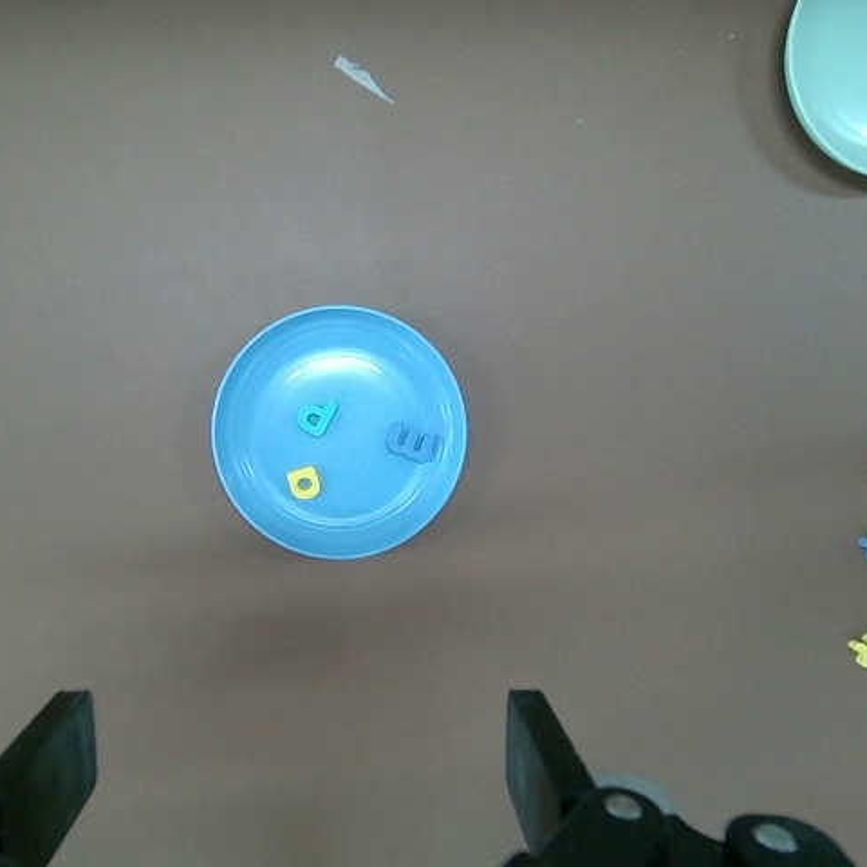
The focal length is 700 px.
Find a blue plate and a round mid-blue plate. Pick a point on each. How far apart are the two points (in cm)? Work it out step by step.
Blue plate: pixel (853, 49), depth ≈ 54.1 cm
Round mid-blue plate: pixel (338, 410), depth ≈ 56.0 cm
Offset in the image plane ≈ 48.9 cm
Depth offset = 56.0 − 54.1 = 1.9 cm
Straight-line distance = √(offset in the image plane² + depth offset²) = √(48.9² + 1.9²) = 48.9 cm
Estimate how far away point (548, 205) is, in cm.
55.6
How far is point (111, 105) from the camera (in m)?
0.537
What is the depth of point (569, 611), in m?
0.590
